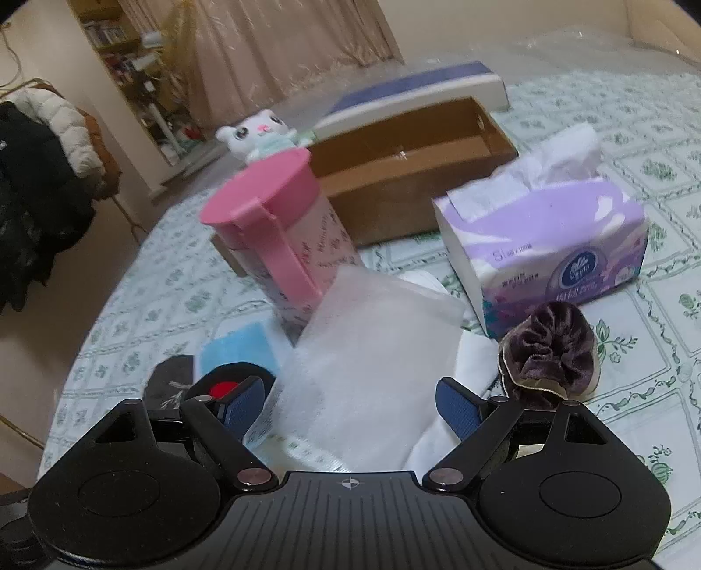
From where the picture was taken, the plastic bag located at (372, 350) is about 7.1 inches away.
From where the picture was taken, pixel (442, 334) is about 7.7 inches away.
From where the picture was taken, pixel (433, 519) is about 1.9 inches away.
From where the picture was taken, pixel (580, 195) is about 6.4 inches away.
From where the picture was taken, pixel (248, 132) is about 20.4 inches away.
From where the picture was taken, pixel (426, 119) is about 15.8 inches away.
